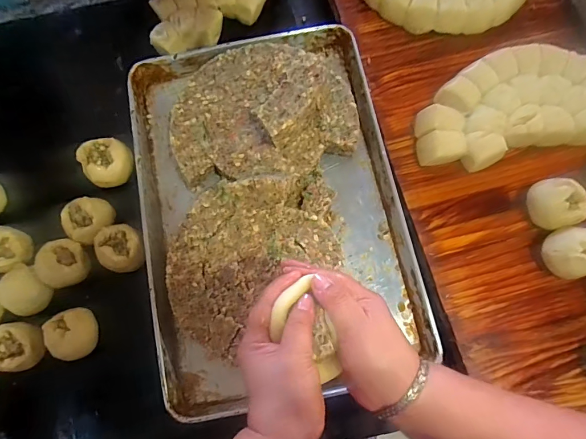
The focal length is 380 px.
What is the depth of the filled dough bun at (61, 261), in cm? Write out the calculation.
Opposite edges: (33, 264), (91, 264)
Real size ≈ 9.2 cm
Size in the image = 91 - 33 = 58 px
Depth = focal length × real size / size in the image = 380 × 9.2 / 58 = 60.3 cm
